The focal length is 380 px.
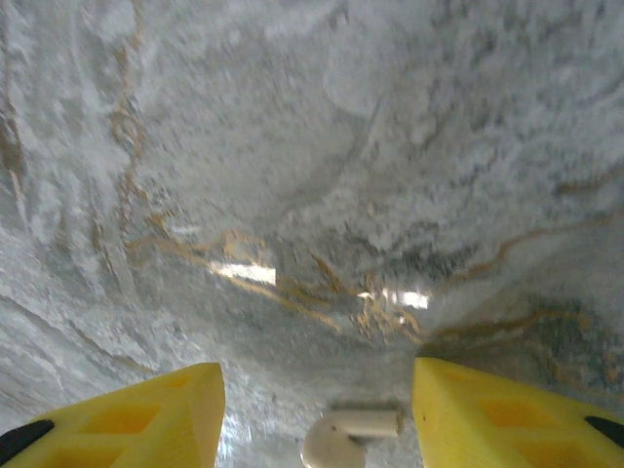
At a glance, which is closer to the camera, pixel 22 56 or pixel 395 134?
pixel 395 134

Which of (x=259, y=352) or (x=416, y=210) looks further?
(x=259, y=352)

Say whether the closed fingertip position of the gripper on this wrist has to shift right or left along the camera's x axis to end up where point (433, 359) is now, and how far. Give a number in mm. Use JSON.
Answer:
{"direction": "right", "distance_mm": 27}

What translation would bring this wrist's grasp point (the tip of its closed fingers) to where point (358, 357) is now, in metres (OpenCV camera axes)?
(0.010, -0.004, 0.004)

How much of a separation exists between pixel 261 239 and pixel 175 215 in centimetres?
2.5

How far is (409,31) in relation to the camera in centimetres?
6.4

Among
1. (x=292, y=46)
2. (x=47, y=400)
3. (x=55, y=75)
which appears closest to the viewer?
(x=292, y=46)

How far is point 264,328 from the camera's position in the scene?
105mm

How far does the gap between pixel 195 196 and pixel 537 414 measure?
0.280ft

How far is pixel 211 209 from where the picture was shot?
0.09 m

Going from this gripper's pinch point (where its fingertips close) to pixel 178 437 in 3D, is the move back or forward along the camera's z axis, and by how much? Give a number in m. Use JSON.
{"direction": "back", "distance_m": 0.027}

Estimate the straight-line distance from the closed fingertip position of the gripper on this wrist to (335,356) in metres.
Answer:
0.009

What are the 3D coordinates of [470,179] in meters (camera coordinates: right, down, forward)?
(0.029, -0.010, 0.070)

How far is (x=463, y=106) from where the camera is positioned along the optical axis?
2.59 inches

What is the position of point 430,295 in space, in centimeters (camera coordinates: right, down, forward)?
(2.6, 1.4, 8.3)

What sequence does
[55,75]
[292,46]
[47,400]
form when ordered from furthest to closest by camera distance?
1. [47,400]
2. [55,75]
3. [292,46]

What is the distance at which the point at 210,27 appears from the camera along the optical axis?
7.6 cm

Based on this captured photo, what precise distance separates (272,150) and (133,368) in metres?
0.10

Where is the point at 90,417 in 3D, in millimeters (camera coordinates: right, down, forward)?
(-39, 32, 66)

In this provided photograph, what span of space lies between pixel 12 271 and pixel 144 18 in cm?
11.3

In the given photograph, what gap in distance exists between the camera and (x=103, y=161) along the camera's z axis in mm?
100

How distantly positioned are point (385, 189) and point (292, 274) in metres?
0.03

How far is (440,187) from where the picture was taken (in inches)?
2.87

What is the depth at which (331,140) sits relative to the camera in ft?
0.25

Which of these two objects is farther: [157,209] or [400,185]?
[157,209]

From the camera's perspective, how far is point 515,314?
0.08 meters
